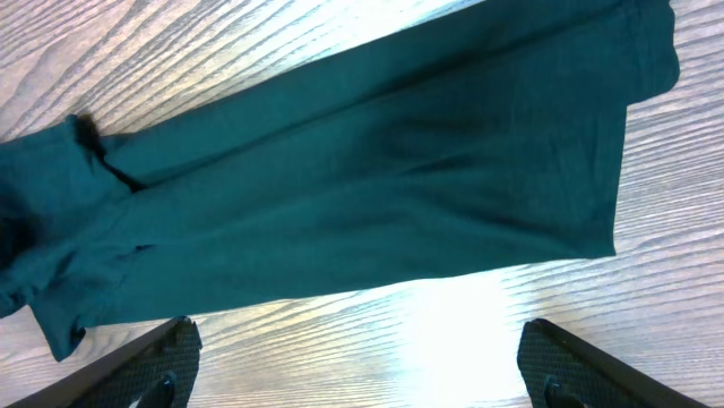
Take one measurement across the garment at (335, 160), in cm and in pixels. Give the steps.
Real size ≈ 19.2 cm
Endpoints: (317, 62), (360, 288)
Apparent size = √((360 - 317)² + (288 - 62)²) = 230 px
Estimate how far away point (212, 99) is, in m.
0.284
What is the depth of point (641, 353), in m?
0.315
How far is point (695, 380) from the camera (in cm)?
31.8
